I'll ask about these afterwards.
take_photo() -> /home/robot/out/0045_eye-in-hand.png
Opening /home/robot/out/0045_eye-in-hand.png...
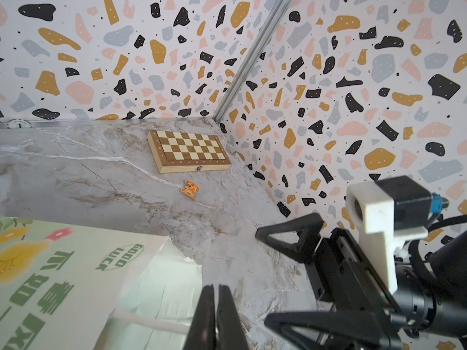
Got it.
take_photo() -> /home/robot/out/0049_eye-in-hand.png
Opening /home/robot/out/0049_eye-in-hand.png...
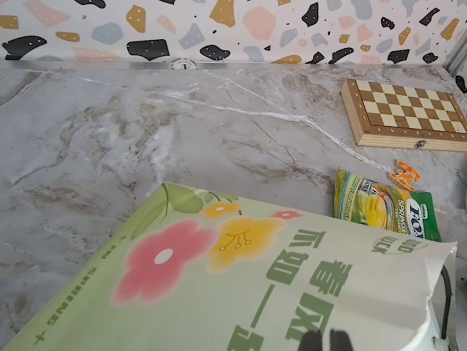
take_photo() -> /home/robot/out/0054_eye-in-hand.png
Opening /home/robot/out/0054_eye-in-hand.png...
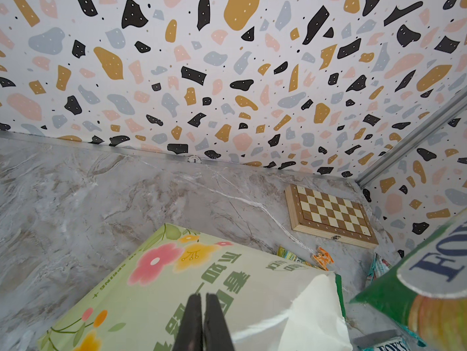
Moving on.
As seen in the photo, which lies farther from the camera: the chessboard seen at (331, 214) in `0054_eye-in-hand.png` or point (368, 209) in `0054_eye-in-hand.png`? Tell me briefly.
Point (368, 209) in `0054_eye-in-hand.png` lies farther out.
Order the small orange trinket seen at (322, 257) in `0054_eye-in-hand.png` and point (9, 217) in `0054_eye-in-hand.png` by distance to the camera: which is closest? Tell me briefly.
It looks like point (9, 217) in `0054_eye-in-hand.png` is nearer.
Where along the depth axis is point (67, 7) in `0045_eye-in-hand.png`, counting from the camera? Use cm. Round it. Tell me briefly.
Around 36cm.
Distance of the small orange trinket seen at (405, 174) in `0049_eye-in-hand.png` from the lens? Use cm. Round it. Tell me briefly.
About 52cm from the camera.
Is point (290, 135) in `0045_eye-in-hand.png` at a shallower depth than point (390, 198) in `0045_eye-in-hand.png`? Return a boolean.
False
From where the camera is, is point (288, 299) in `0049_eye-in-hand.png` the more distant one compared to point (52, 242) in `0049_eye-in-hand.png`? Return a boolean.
False
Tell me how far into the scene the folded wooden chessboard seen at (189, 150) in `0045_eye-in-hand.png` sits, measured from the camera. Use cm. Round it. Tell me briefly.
About 60cm.
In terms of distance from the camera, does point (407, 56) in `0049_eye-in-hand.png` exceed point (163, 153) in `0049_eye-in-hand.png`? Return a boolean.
True
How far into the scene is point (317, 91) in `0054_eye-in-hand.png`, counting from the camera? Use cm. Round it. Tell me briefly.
About 56cm.
